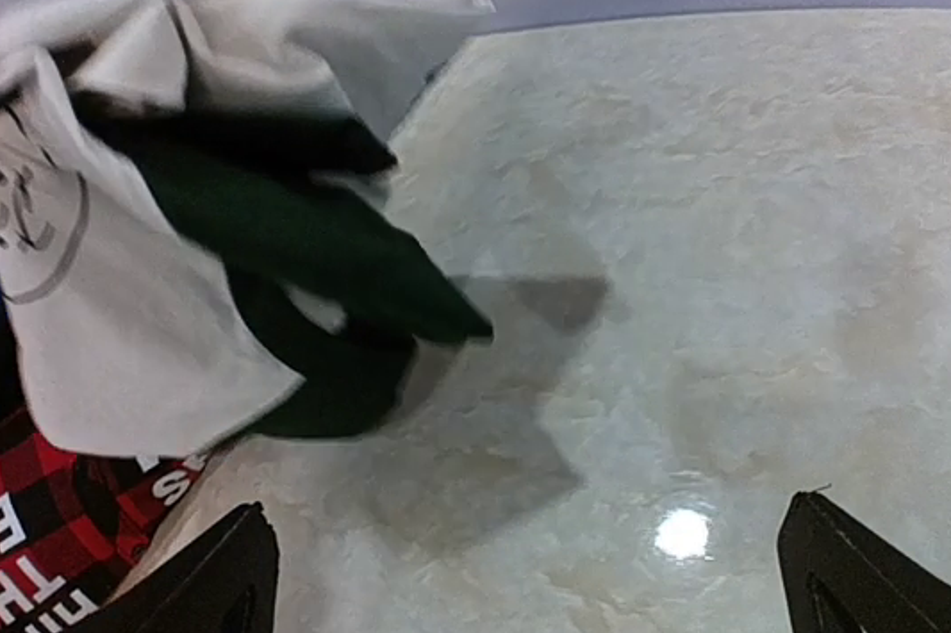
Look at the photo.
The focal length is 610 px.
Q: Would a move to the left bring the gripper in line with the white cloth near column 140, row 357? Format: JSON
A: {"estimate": true}
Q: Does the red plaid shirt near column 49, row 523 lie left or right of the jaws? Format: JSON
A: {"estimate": "left"}
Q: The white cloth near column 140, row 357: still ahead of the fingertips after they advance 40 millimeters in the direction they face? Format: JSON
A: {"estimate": true}
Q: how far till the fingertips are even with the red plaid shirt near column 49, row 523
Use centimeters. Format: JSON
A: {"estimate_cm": 11.5}
